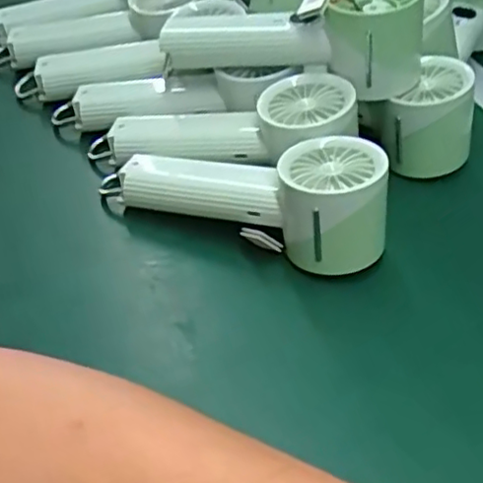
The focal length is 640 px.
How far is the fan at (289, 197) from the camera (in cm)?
40.5
